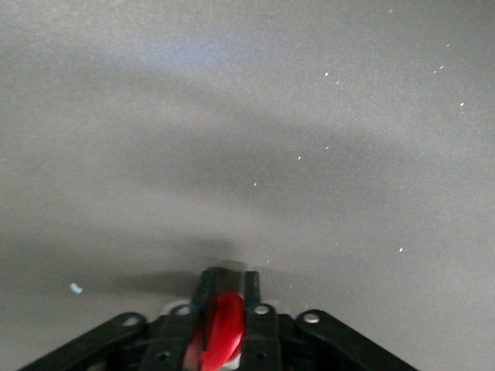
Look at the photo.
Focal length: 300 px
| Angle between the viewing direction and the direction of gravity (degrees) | 20 degrees |
